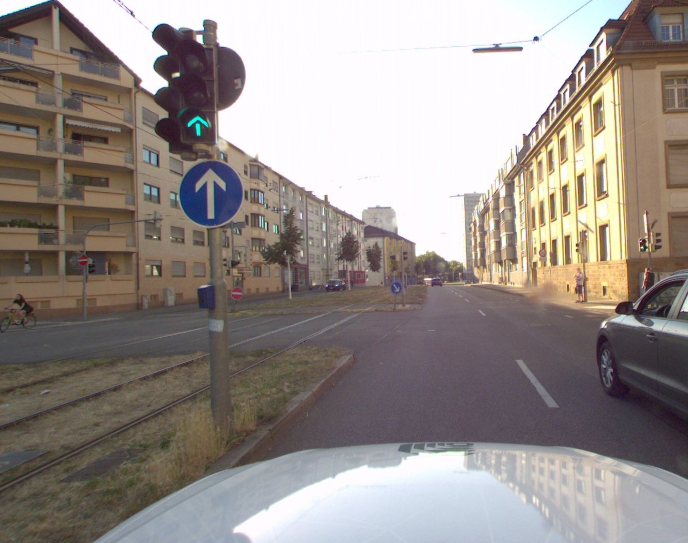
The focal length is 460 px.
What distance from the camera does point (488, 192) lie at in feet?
226

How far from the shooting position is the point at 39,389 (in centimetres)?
768

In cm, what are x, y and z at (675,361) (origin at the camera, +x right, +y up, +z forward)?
(283, -76, 348)

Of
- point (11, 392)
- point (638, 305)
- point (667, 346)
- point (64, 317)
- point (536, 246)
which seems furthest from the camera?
point (536, 246)

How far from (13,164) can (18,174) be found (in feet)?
2.04

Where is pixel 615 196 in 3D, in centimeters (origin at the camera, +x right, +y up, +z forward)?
(1338, 363, 2058)

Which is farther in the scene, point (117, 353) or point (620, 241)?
point (620, 241)

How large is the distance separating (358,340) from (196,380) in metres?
4.21

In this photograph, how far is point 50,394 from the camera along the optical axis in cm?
734

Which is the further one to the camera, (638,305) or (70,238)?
(70,238)

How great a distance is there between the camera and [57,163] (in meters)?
31.7

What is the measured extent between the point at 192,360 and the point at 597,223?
2204 centimetres

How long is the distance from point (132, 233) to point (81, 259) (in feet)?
22.1

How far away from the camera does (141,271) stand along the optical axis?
36.3m

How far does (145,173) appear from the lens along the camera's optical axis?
3706 cm

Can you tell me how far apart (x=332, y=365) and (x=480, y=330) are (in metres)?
5.86

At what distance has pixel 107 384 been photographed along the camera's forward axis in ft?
24.5

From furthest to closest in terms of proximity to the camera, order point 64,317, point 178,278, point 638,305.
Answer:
point 178,278 > point 64,317 > point 638,305

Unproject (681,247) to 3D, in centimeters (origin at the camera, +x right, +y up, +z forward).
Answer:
(1589, 113, 1917)

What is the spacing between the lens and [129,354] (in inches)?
417

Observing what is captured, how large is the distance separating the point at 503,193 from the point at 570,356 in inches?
1743

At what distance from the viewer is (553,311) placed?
1701 cm
